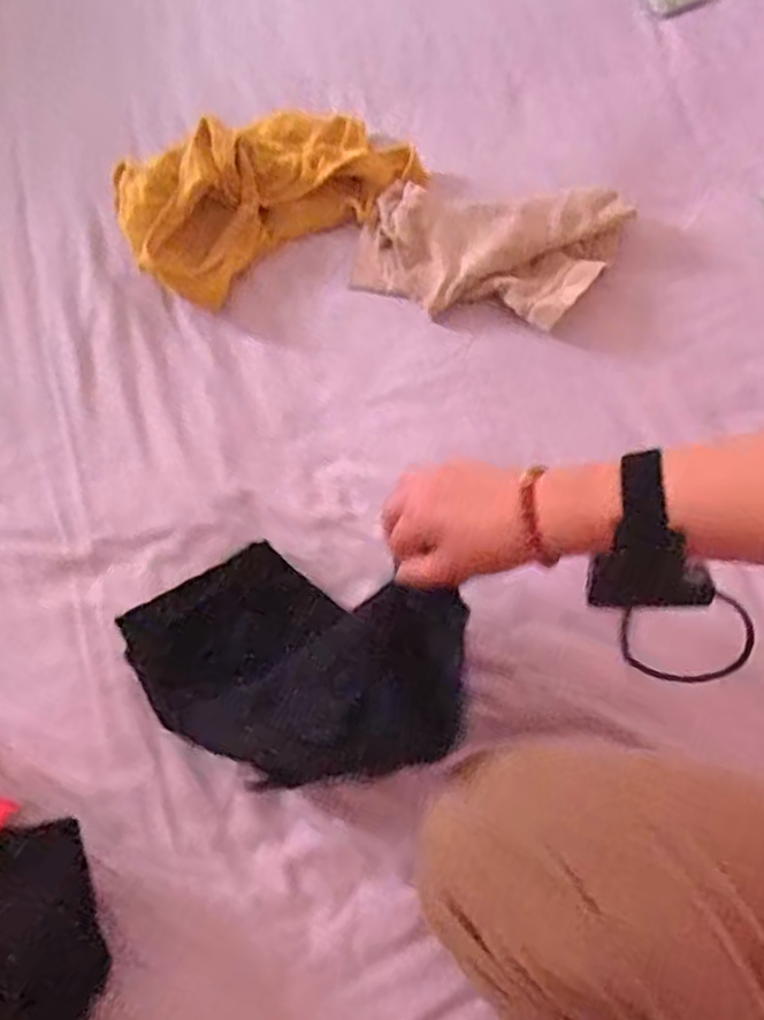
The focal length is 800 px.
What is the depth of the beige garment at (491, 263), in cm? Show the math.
Endpoints: (357, 252), (609, 261)
Real size ≈ 22.6 cm
Size in pixels = sqrt((609 - 357)^2 + (261 - 252)^2) = 252 px
Distance = focal length * real size / size in pixels = 800 * 22.6 / 252 = 71.7 cm
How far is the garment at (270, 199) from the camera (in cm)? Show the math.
Endpoints: (165, 288), (409, 143)
Real size ≈ 26.2 cm
Size in pixels = sqrt((409 - 165)^2 + (288 - 143)^2) = 284 px
Distance = focal length * real size / size in pixels = 800 * 26.2 / 284 = 73.8 cm
